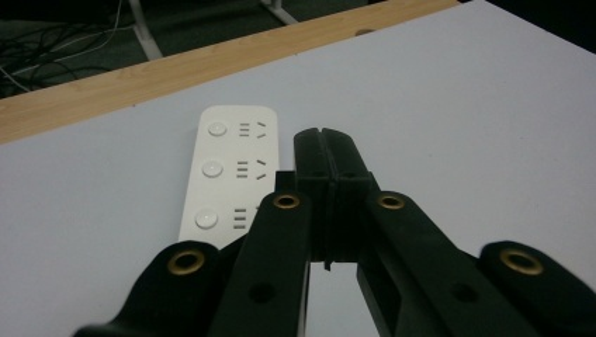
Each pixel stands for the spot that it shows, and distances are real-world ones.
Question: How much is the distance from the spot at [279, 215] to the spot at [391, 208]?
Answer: approximately 28 millimetres

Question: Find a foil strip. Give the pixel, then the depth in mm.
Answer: No foil strip in view, so I can't say.

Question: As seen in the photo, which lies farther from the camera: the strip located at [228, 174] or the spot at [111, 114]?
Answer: the spot at [111, 114]

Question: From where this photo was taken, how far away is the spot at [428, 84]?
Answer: approximately 375 millimetres

